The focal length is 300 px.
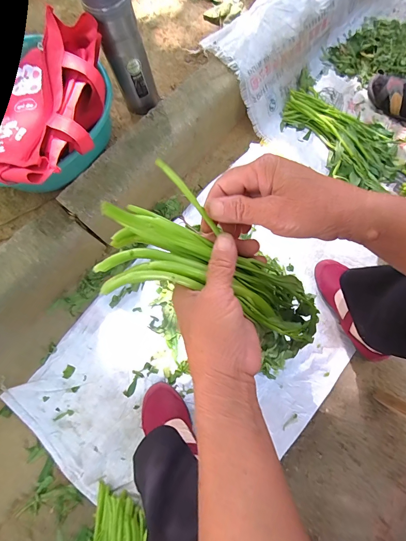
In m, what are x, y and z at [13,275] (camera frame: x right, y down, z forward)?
(-0.337, 0.005, 0.566)

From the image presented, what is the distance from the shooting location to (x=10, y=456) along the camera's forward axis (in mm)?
650

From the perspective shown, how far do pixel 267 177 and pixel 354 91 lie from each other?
2.617 ft

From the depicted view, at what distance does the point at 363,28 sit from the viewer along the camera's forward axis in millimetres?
829

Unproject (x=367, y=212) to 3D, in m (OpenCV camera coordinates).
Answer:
(0.120, -0.043, 0.212)

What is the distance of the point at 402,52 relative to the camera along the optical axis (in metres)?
0.787

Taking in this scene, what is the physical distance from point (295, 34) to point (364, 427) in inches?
35.50

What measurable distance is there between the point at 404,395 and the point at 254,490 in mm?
617

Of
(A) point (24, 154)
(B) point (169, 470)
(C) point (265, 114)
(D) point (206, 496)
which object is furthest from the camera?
(C) point (265, 114)

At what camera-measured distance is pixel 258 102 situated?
0.707 metres

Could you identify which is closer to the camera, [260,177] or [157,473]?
[260,177]

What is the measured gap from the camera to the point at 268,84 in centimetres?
70.6

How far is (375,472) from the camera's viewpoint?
2.053 feet

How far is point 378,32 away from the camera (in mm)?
817

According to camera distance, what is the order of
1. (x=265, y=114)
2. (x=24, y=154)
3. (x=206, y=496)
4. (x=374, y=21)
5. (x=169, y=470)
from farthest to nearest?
1. (x=374, y=21)
2. (x=265, y=114)
3. (x=24, y=154)
4. (x=169, y=470)
5. (x=206, y=496)

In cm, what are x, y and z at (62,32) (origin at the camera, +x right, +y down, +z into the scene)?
(-20.9, -35.8, 44.0)

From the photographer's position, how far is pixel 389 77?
746 mm

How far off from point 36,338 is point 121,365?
193 mm

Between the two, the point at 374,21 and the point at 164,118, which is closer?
the point at 164,118

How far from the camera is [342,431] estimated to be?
2.116 ft

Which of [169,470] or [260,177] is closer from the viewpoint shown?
[260,177]

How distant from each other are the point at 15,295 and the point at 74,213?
0.186 m

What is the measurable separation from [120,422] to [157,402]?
86 millimetres
